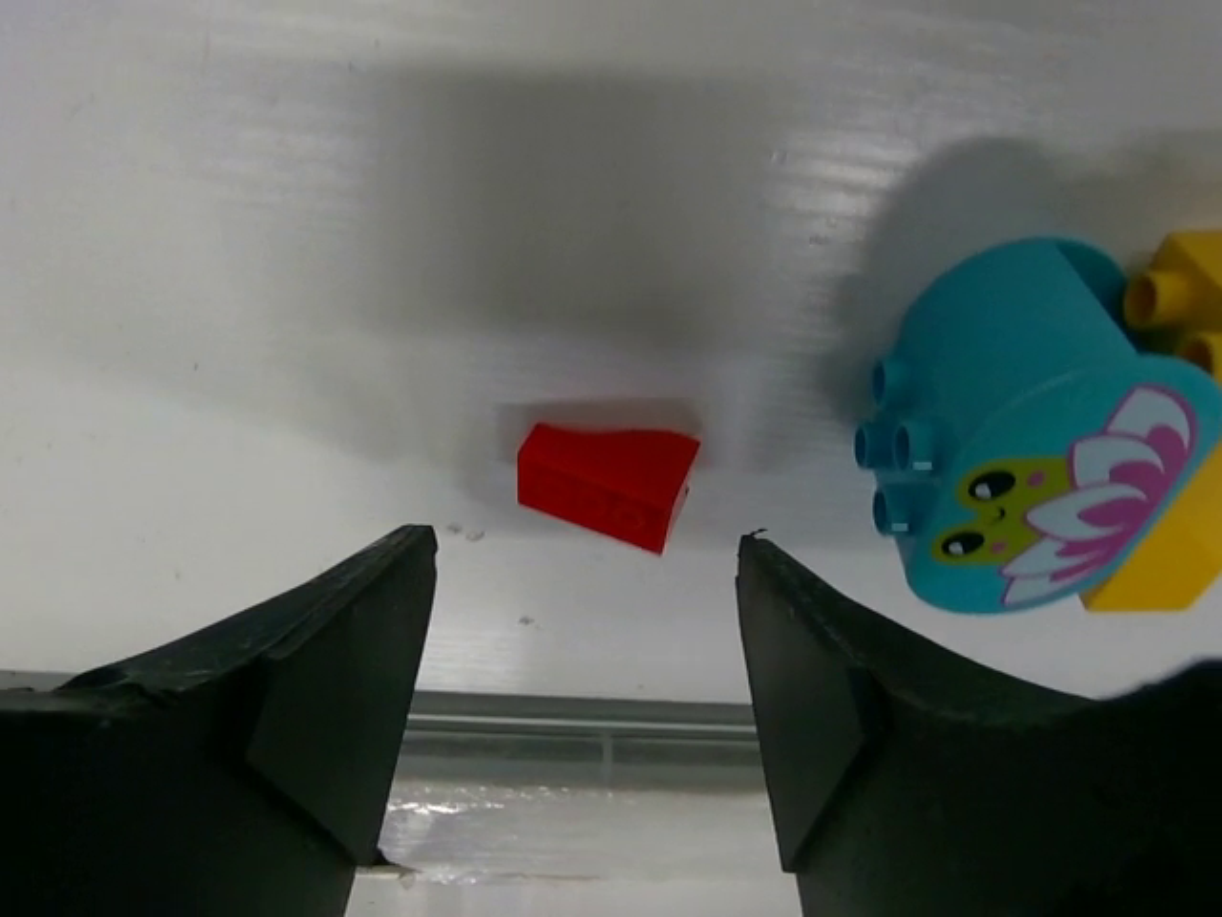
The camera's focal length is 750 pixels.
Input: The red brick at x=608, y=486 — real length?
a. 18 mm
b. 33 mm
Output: b.
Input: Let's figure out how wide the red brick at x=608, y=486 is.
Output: 21 mm
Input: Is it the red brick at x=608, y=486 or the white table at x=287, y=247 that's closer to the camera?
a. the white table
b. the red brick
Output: a.
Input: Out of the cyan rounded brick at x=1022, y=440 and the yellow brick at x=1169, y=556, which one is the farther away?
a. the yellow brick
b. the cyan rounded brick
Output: a.
